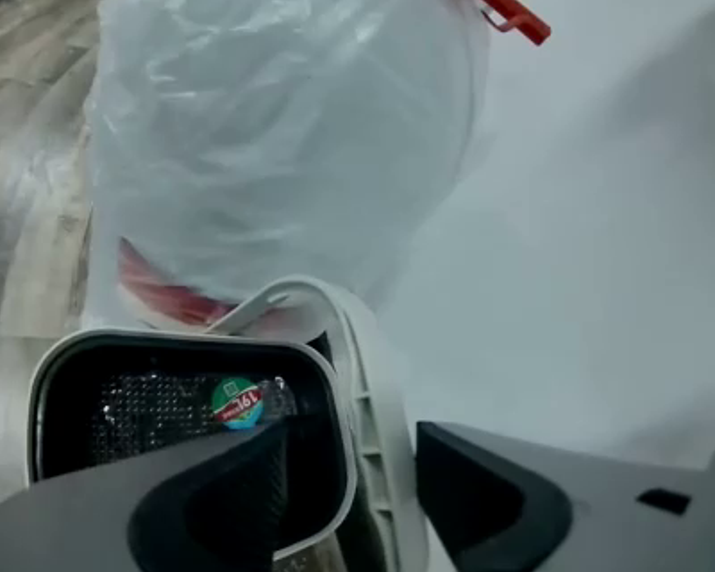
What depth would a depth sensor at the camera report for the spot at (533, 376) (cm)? 22 cm.
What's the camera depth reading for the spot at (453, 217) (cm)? 29 cm.
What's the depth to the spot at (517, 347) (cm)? 23 cm.
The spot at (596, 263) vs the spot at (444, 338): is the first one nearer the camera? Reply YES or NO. YES.
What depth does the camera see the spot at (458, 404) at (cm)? 26 cm.
